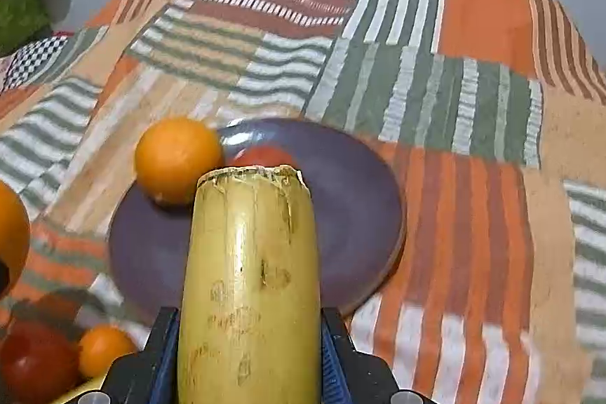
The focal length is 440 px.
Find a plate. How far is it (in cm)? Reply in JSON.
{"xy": [356, 196], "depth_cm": 27.3}
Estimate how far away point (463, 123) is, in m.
0.350
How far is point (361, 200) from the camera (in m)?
0.268
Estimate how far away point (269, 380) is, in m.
0.089
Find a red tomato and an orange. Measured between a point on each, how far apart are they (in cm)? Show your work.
Red tomato: at (37, 357), depth ≈ 19.5 cm
Orange: at (177, 151), depth ≈ 28.2 cm
Gap across the image ≈ 13.0 cm
Depth gap = 28.2 − 19.5 = 8.7 cm
Total distance = √(gap across the image² + depth gap²) = √(13.0² + 8.7²) = 15.6 cm
